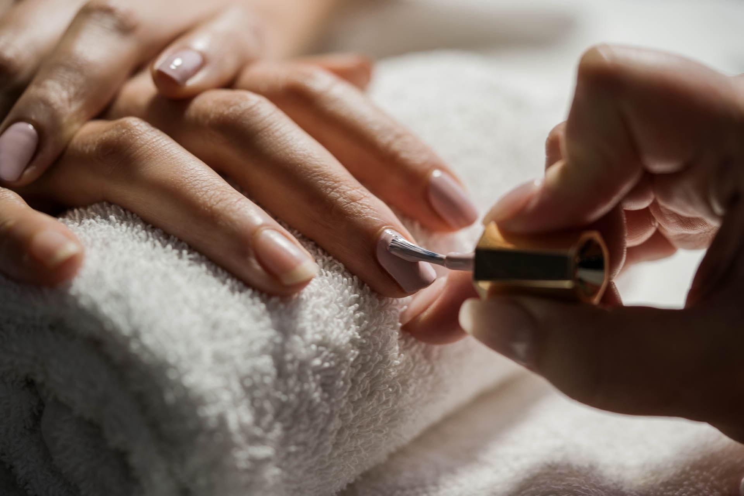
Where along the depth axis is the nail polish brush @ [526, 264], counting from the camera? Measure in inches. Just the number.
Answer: 7
